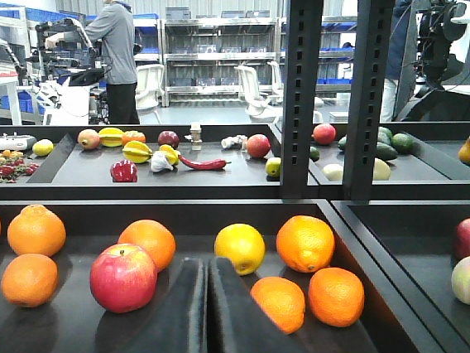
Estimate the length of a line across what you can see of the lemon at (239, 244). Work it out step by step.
Physical size ≈ 8.3 cm
Endpoints: (221, 229), (261, 263)
Size in the image = √((261 - 221)² + (263 - 229)²) = 52 px
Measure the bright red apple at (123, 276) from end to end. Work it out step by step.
Physical size ≈ 9.5 cm
Endpoints: (123, 244), (123, 311)
Size in the image = 311 - 244 = 67 px
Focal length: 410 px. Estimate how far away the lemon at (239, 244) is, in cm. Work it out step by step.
Distance = focal length × physical size / size in the image = 410 × 8.3 / 52 = 65.4 cm
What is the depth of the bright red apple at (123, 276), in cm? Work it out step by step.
Distance = focal length × physical size / size in the image = 410 × 9.5 / 67 = 58.1 cm
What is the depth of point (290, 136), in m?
0.798
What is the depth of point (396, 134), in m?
1.414
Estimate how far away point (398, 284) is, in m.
0.540
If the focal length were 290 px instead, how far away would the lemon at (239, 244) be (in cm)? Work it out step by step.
Distance = focal length × physical size / size in the image = 290 × 8.3 / 52 = 46.3 cm
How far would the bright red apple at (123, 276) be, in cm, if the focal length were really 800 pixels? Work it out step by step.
Distance = focal length × physical size / size in the image = 800 × 9.5 / 67 = 113.4 cm
